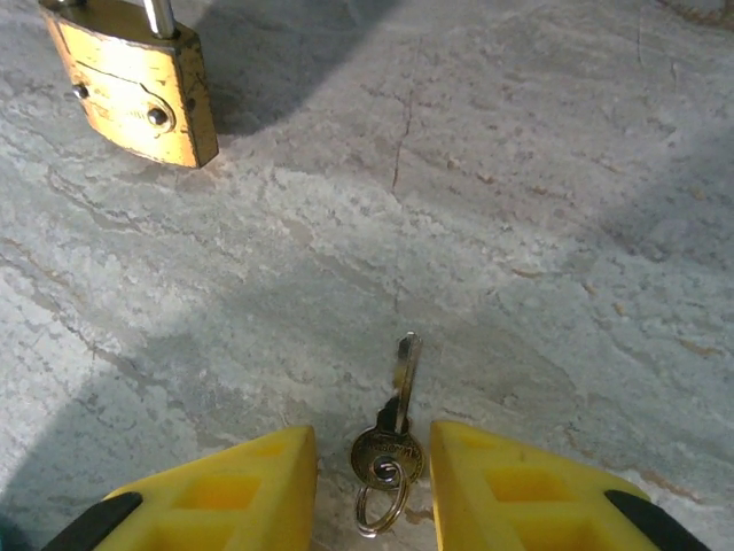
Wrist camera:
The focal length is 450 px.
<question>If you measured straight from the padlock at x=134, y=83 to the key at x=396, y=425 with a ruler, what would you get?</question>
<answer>8.4 cm</answer>
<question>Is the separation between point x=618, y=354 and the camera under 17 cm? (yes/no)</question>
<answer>Yes</answer>
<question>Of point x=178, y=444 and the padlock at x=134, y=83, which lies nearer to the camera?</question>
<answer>The padlock at x=134, y=83</answer>
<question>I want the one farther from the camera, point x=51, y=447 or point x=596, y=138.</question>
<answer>Point x=51, y=447</answer>
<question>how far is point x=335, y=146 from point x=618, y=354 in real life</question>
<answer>7.2 cm</answer>
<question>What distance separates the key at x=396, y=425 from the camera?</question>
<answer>9.5 cm</answer>
